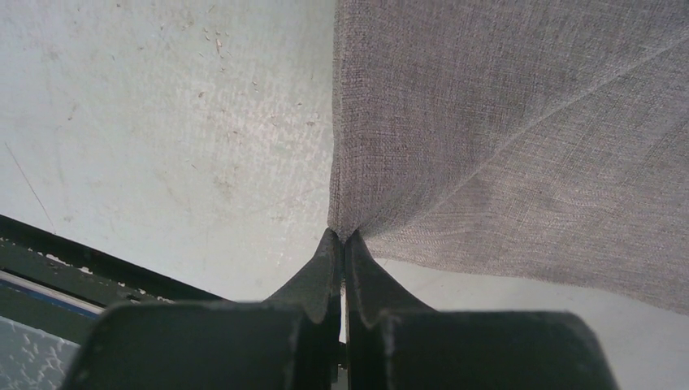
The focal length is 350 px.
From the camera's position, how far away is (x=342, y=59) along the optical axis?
154 mm

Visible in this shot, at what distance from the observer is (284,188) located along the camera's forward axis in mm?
208

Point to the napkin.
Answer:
[504, 122]

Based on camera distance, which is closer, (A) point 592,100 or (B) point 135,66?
(A) point 592,100

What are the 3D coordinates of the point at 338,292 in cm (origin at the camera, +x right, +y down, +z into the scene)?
(-0.2, 2.4, 8.6)

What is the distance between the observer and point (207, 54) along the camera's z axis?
0.566ft

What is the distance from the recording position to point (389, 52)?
0.15 metres

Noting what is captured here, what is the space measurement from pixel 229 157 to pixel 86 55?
8.9cm

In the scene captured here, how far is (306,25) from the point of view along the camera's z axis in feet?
0.52

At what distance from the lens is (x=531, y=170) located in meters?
0.17

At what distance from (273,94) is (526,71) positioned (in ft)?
0.39

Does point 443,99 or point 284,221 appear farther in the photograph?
point 284,221

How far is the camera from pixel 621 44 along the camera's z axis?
0.14 m

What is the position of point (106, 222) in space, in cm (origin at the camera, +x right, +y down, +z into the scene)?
(-17.4, 1.9, 25.1)

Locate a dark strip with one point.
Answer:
(49,253)

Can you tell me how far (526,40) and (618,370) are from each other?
241mm

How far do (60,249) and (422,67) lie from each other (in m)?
0.31

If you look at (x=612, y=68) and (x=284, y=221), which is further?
(x=284, y=221)

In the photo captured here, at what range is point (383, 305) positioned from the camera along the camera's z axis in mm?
74
